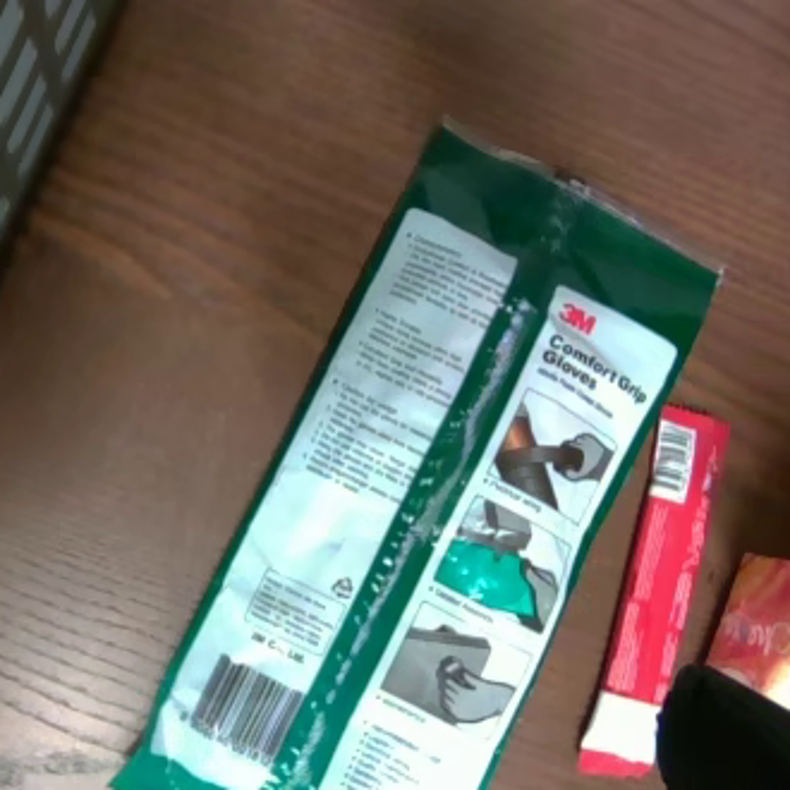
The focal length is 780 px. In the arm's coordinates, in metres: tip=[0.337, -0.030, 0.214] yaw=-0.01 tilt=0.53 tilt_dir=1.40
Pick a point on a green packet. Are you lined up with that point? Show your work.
Green packet: pixel (350, 673)
Where the gripper would land: (240, 551)
Offset right in the picture ≈ 0.044 m
Offset up in the picture ≈ -0.047 m
Picture right, in the arm's axes = (cos(yaw), sin(yaw)) = (cos(-0.01), sin(-0.01)) = (1.000, -0.010)
Picture up, in the arm's axes = (-sin(yaw), cos(yaw)) = (0.010, 1.000)
Move = offset right * picture right + offset up * picture up = 0.044 * (1.000, -0.010) + (-0.047) * (0.010, 1.000) = (0.044, -0.047) m
Goal = tip + move = (0.337, -0.030) + (0.044, -0.047) = (0.381, -0.077) m
Distance to move = sqrt(0.044^2 + (-0.047)^2) = 0.064 m
Lined up (within 0.02 m)? 0.064 >= 0.02, so no
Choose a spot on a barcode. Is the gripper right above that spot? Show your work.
Barcode: pixel (250, 705)
Where the gripper would land: (240, 551)
Offset right in the picture ≈ 0.005 m
Offset up in the picture ≈ -0.058 m
Picture right, in the arm's axes = (cos(yaw), sin(yaw)) = (cos(-0.01), sin(-0.01)) = (1.000, -0.010)
Picture up, in the arm's axes = (-sin(yaw), cos(yaw)) = (0.010, 1.000)
Move = offset right * picture right + offset up * picture up = 0.005 * (1.000, -0.010) + (-0.058) * (0.010, 1.000) = (0.004, -0.058) m
Goal = tip + move = (0.337, -0.030) + (0.004, -0.058) = (0.341, -0.088) m
Distance to move = sqrt(0.004^2 + (-0.058)^2) = 0.058 m
Lined up (within 0.02 m)? 0.058 >= 0.02, so no
